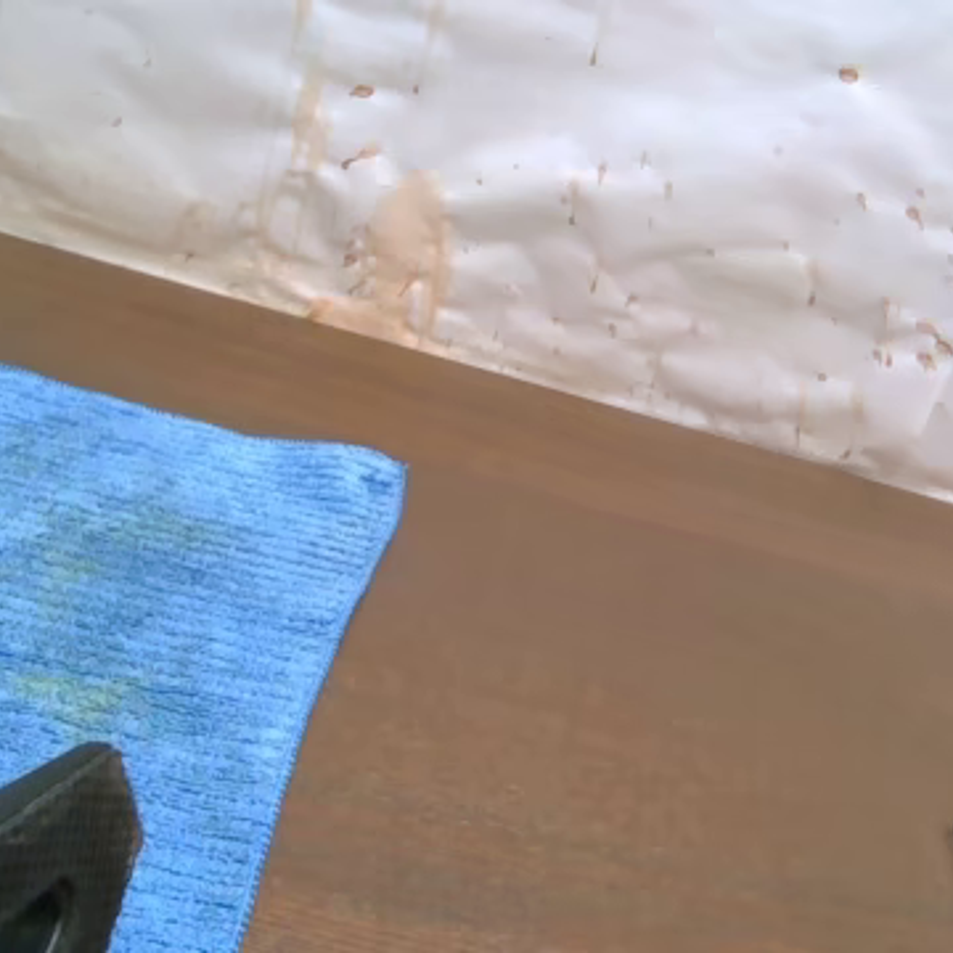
Which way, and how far, should the hand shift sideways to be centered on the cloth seen at [25, 567], in centimetres? Tell me briefly.
Answer:
It's 20.8 centimeters to the left.
What's the remaining forward stroke to the cloth seen at [25, 567], in centimetres? Tell me briefly.
Answer:
19.7 centimeters forward.
